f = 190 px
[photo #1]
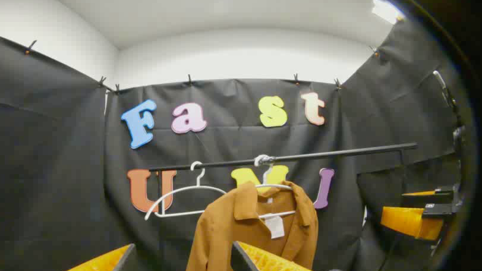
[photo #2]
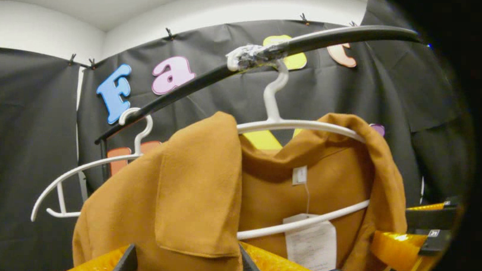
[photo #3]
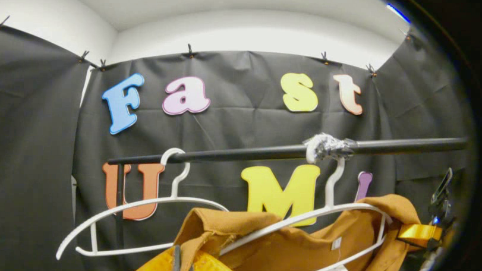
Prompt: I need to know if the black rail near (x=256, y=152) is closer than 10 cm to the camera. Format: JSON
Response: {"estimate": false}

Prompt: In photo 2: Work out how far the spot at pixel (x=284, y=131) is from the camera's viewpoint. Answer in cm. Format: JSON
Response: {"estimate_cm": 73.1}

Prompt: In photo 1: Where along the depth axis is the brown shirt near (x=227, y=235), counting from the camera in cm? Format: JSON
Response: {"estimate_cm": 40.2}

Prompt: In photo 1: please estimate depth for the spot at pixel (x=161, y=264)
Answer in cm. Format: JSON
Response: {"estimate_cm": 84.2}

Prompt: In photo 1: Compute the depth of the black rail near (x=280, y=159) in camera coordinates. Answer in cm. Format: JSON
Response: {"estimate_cm": 51.1}

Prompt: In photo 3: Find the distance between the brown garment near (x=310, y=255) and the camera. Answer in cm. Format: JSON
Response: {"estimate_cm": 15.8}

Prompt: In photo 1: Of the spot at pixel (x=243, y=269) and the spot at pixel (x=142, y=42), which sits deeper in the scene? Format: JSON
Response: {"estimate": "spot at pixel (x=142, y=42)"}

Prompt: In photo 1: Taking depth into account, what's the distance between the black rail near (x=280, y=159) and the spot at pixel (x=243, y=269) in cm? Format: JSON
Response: {"estimate_cm": 41.7}

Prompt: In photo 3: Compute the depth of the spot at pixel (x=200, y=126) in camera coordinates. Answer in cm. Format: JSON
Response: {"estimate_cm": 80.8}

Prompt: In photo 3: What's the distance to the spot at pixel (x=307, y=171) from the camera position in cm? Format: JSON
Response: {"estimate_cm": 76.2}

